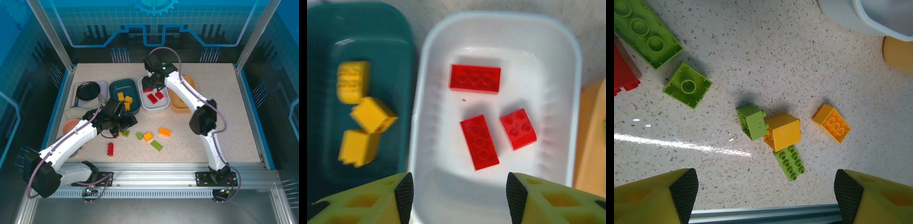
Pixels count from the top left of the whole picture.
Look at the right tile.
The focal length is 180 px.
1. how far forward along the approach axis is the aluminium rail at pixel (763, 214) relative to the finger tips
About 120 millimeters.
